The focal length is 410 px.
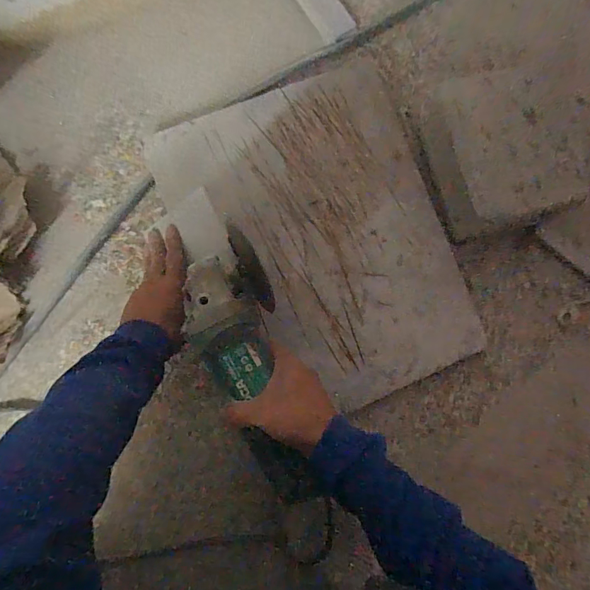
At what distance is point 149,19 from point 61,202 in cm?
26.3

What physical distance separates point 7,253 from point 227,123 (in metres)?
0.304

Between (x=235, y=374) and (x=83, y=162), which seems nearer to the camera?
(x=235, y=374)

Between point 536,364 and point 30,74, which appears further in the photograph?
point 536,364

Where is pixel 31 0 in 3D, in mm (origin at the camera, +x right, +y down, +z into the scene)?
(-307, -343, 480)

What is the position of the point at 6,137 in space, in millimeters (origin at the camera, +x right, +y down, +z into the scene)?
(-354, -193, 506)

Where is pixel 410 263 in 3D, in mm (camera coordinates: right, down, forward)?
(152, -41, 545)

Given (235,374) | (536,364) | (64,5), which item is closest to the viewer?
(235,374)

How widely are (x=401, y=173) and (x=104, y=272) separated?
40.7 centimetres

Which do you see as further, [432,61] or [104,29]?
[432,61]

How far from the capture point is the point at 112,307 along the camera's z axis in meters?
0.514

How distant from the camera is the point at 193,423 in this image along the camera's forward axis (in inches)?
20.48

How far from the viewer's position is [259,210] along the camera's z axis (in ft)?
1.706

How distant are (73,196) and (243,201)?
0.699 ft

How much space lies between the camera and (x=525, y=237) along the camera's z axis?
1.915 feet

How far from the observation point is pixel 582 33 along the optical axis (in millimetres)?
639

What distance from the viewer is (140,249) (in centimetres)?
52.7

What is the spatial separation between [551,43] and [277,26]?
16.54 inches

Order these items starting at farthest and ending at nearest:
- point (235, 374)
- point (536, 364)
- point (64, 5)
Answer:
point (536, 364) → point (64, 5) → point (235, 374)

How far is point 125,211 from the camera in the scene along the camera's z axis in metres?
0.527

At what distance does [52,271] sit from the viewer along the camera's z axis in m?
0.503

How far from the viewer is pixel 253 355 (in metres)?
0.398

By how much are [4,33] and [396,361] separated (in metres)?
0.619
